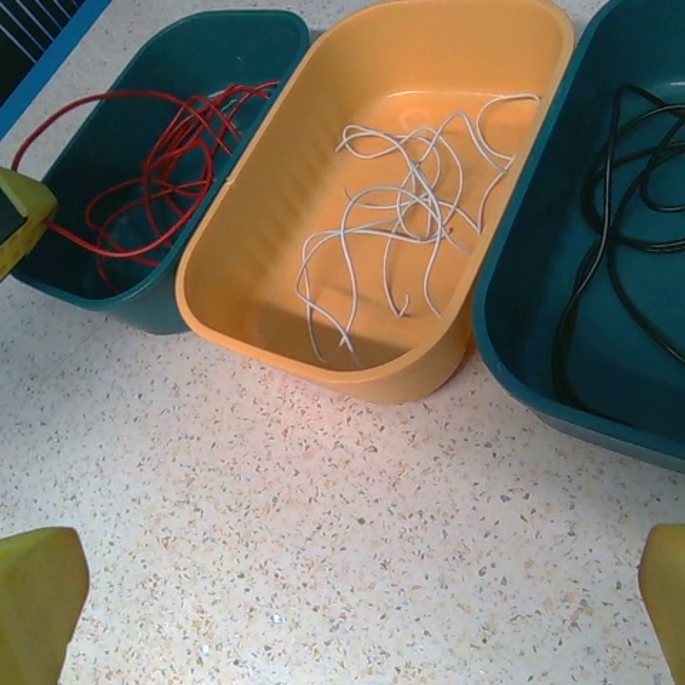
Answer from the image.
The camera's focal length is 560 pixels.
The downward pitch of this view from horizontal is 56 deg.
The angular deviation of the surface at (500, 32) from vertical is 10 deg.
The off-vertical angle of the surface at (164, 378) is 90 deg.
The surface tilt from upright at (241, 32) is 11 deg.
